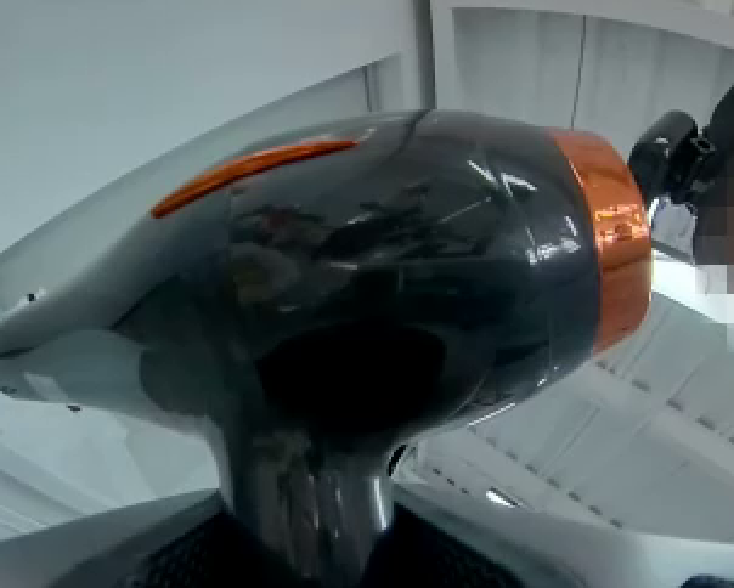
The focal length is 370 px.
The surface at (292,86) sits 1190 mm from the camera.
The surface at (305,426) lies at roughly 80 mm from the camera.
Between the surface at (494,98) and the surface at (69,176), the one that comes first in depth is the surface at (69,176).
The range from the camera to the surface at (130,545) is 59 mm.
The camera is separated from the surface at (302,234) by 77 mm.
